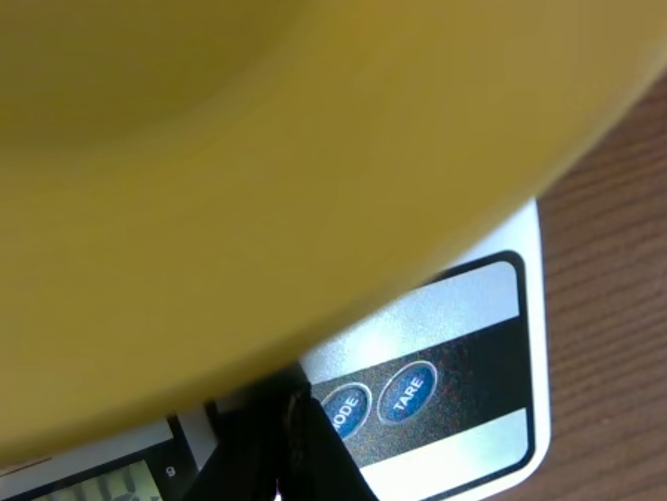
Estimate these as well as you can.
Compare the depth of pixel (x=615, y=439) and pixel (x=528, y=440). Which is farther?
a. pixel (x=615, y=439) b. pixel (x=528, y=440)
a. pixel (x=615, y=439)
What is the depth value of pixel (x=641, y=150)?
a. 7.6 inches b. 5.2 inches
b. 5.2 inches
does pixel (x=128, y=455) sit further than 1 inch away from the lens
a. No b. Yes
b. Yes
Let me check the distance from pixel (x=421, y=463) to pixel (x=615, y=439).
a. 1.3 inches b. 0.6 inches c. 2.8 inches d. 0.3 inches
c. 2.8 inches
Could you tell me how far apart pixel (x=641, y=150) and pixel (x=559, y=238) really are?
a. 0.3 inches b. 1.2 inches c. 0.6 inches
b. 1.2 inches
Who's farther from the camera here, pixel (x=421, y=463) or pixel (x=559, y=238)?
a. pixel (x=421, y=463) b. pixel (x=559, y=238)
b. pixel (x=559, y=238)
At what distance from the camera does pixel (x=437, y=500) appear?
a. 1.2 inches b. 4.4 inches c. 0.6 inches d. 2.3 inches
b. 4.4 inches
